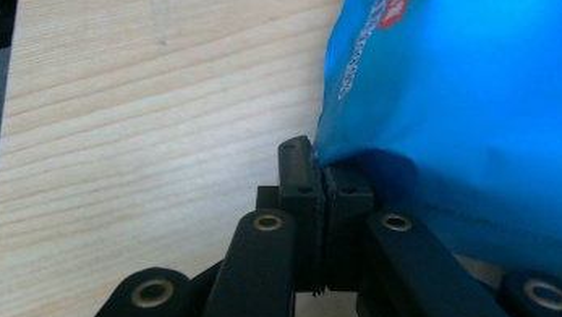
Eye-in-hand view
whats closer to the camera the blue wipes pack located at (x=485, y=99) or the spot at (x=4, y=169) the blue wipes pack located at (x=485, y=99)
Please tell me the depth of the spot at (x=216, y=21) as seen from the camera. approx. 0.170 m
Estimate the distance between the camera and the spot at (x=70, y=230). approx. 0.134 m
Tell me if the spot at (x=201, y=133) is beyond 0.1 m from the camera. Yes or no? yes
Pick the nearer of the spot at (x=206, y=251) and the spot at (x=423, y=76). the spot at (x=423, y=76)
